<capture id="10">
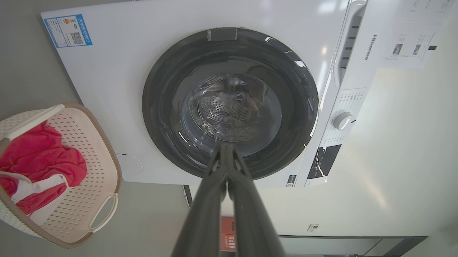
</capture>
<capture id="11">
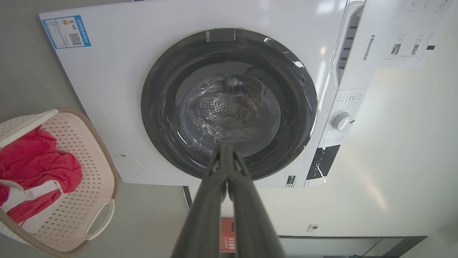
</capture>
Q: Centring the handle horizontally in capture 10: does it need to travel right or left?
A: right
